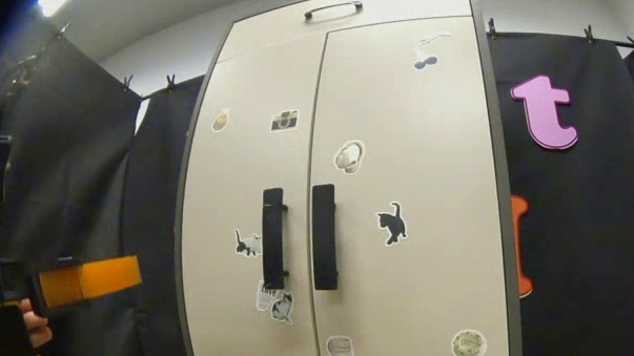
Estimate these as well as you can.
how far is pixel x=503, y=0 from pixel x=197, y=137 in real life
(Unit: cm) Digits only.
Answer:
178.1
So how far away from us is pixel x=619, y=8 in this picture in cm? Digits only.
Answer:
112.5
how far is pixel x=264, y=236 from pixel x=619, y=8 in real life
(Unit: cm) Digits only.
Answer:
221.7
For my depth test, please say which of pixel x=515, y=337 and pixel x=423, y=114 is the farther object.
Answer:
pixel x=423, y=114
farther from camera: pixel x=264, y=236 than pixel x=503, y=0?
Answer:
nope
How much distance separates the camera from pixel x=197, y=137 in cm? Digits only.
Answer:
58.8
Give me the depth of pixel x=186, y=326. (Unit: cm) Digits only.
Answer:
47.7
